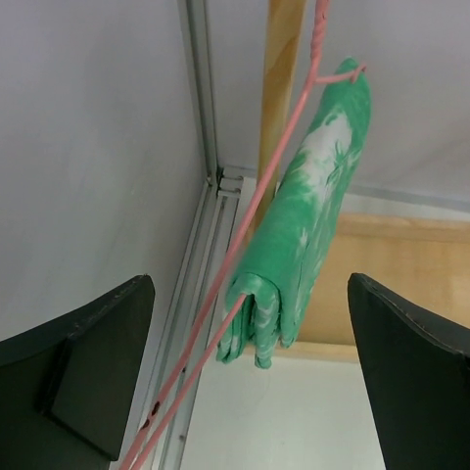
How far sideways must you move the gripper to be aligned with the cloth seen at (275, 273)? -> Should be 19 mm right.
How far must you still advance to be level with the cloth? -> Around 73 mm forward.
